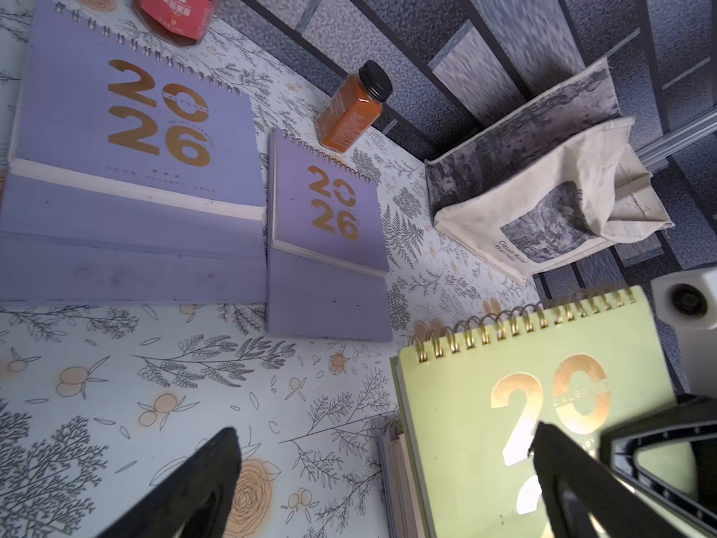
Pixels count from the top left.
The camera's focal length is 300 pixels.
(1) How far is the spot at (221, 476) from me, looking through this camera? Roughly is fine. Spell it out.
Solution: ninety-two millimetres
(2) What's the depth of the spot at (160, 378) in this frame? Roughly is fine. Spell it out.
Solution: two hundred seven millimetres
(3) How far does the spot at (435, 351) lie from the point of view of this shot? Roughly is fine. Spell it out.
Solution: one hundred forty-five millimetres
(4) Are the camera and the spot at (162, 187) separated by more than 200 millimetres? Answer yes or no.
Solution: yes
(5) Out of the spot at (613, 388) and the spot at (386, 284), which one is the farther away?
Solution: the spot at (386, 284)
